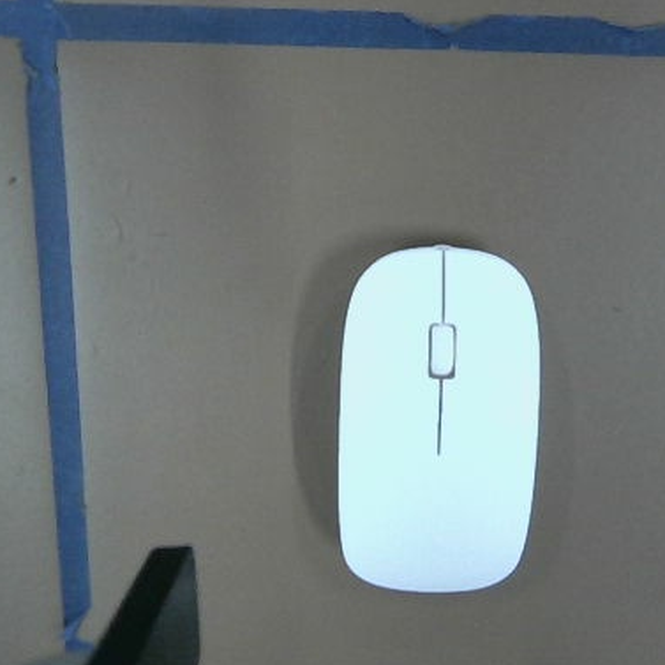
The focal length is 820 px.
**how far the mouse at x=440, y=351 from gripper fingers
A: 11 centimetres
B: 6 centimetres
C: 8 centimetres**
C

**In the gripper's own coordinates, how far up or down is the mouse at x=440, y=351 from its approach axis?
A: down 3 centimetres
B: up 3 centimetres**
B

